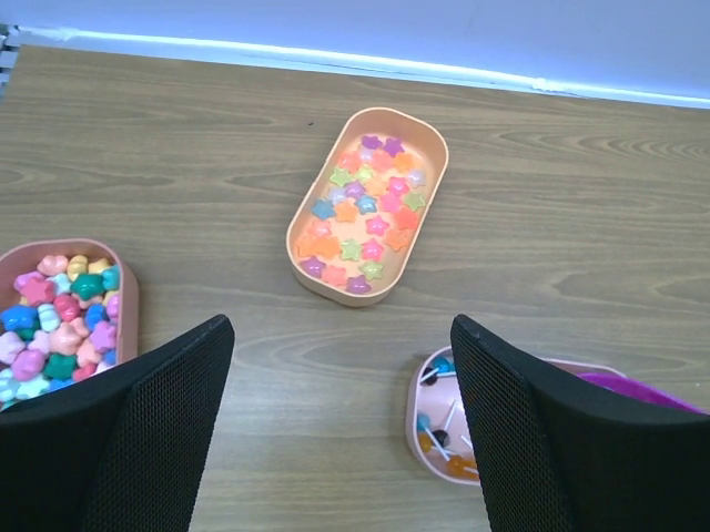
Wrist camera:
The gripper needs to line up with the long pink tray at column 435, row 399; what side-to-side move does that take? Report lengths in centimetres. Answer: Right by 7.2 cm.
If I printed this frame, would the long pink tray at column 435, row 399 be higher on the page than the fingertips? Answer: No.
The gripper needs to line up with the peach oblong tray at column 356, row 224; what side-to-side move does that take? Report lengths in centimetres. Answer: Right by 0.5 cm.
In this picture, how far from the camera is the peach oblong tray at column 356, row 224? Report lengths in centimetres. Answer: Approximately 41.3 cm.
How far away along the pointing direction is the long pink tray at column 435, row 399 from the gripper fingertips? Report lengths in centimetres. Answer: Approximately 7.0 cm.
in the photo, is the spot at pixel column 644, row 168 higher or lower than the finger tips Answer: Higher.
